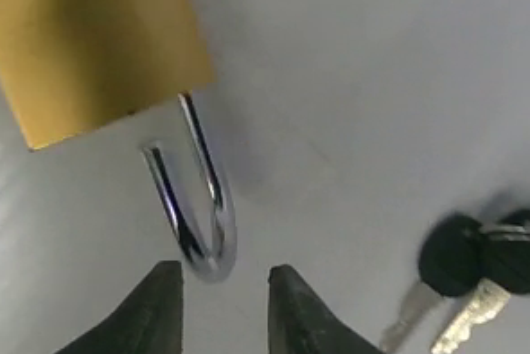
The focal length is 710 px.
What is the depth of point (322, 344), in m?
0.097
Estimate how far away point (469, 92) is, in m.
0.202
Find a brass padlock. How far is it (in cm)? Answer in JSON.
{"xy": [87, 26], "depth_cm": 15.7}
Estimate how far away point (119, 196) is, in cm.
18.4
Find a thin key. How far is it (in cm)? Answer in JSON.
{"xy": [491, 299], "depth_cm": 21.0}
